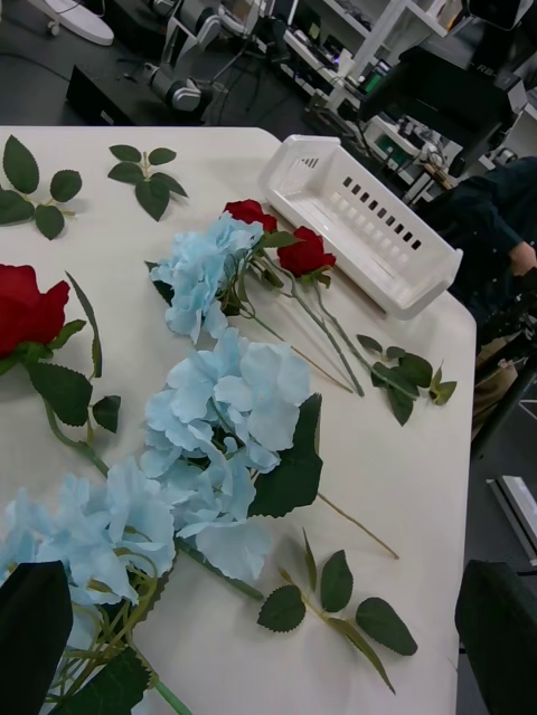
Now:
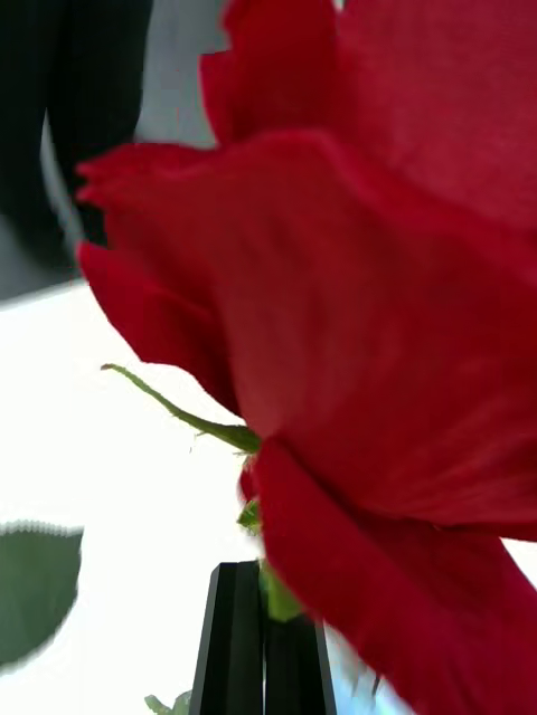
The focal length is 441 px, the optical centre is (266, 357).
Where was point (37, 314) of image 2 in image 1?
out of view
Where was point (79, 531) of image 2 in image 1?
out of view
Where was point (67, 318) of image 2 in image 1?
out of view
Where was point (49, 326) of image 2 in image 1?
out of view
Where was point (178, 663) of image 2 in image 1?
out of view
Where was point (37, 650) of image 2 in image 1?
out of view
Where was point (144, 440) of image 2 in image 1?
out of view
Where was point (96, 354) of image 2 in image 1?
out of view
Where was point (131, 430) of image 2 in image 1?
out of view
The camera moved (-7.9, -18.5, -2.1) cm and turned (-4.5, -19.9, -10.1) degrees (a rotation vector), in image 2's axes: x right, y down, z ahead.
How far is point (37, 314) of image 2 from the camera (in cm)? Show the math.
Match in image 1: out of view, so can't triangulate
Depth by eye: about 39.3 cm
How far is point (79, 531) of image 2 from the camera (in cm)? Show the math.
Match in image 1: out of view, so can't triangulate
Depth by eye: about 32.6 cm
